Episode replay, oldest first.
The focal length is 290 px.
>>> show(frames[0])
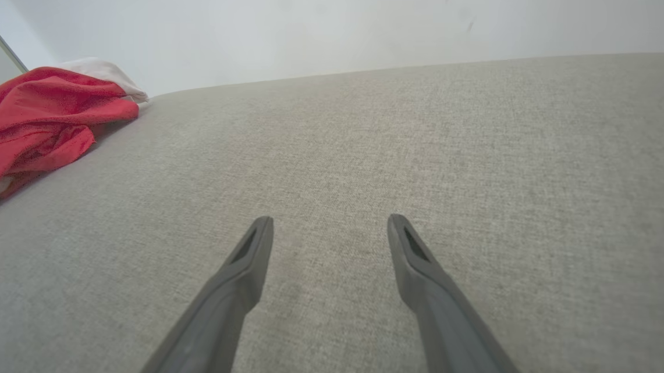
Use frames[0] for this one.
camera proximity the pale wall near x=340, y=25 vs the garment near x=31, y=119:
The garment.
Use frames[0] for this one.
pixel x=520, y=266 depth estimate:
96 mm.
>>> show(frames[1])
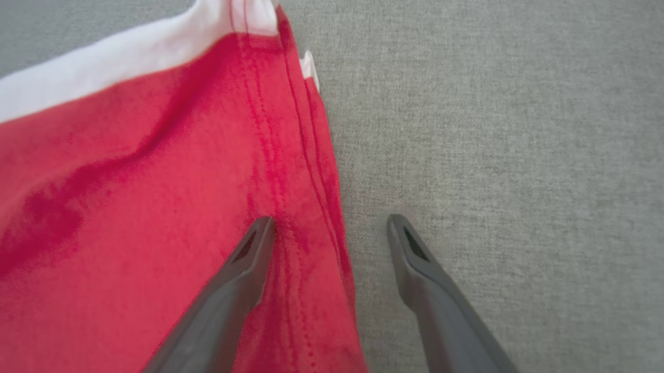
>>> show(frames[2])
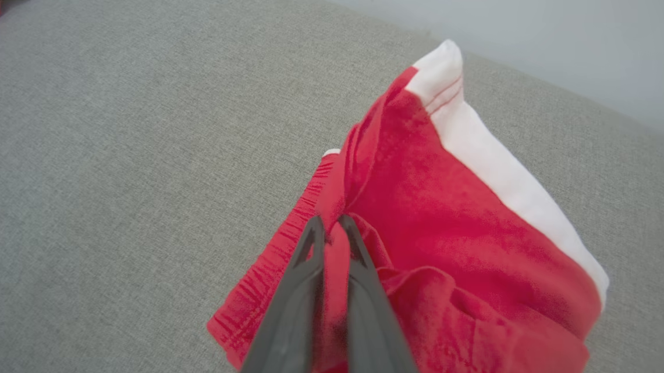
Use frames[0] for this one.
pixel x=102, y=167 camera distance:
264 mm.
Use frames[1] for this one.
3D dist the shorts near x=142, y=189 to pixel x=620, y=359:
185 mm.
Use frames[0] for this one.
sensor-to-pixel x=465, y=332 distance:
60 mm.
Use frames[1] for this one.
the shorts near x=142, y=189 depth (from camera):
120 mm.
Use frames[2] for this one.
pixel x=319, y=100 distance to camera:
224 mm.
